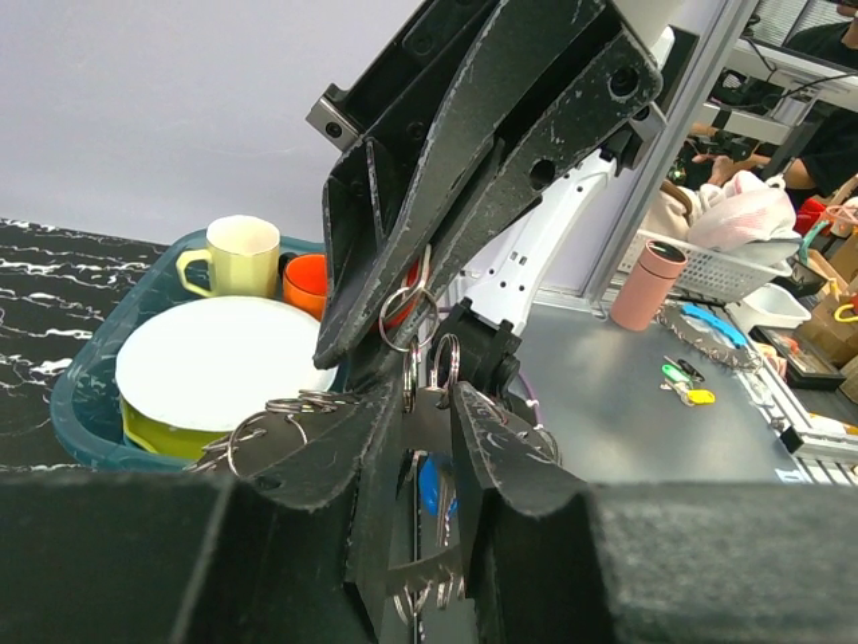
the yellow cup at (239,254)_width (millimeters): 105
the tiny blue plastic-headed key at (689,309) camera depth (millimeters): 929
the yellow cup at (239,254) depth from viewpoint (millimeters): 577
